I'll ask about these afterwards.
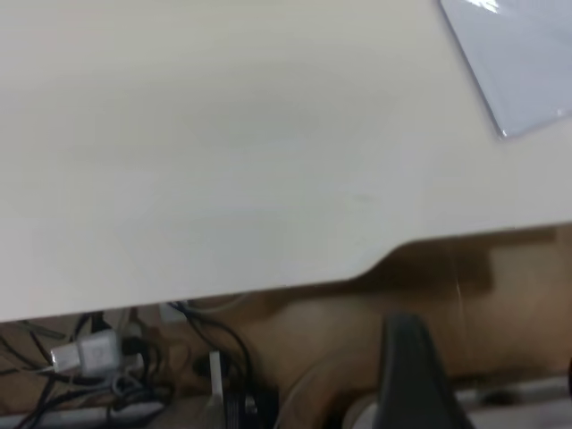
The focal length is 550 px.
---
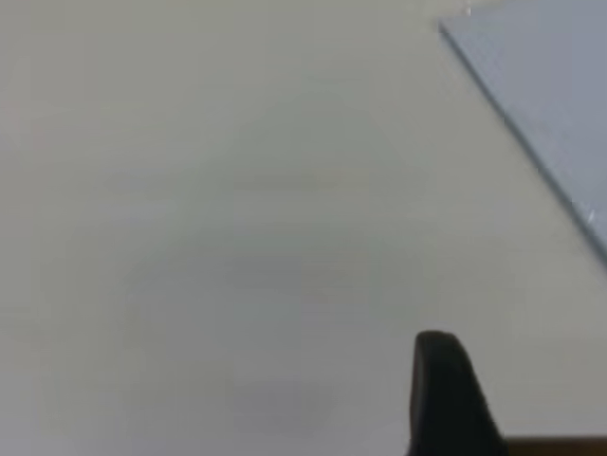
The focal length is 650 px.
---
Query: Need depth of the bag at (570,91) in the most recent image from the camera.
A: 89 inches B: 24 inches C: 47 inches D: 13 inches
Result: B: 24 inches
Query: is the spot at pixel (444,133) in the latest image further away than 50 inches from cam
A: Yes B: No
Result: B: No
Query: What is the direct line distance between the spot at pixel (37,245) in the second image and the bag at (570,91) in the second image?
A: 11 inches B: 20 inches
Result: B: 20 inches
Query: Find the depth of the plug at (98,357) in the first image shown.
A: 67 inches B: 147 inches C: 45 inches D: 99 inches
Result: C: 45 inches
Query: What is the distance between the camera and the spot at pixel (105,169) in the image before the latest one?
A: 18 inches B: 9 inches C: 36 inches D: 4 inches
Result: A: 18 inches
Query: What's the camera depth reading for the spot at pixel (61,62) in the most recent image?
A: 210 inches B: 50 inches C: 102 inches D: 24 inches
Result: D: 24 inches
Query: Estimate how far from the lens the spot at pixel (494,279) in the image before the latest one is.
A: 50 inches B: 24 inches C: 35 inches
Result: A: 50 inches
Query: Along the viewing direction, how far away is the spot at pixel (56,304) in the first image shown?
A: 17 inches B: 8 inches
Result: A: 17 inches
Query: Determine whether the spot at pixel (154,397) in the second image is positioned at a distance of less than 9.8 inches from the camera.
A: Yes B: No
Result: B: No
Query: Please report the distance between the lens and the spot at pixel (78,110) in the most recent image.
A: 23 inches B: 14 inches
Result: A: 23 inches
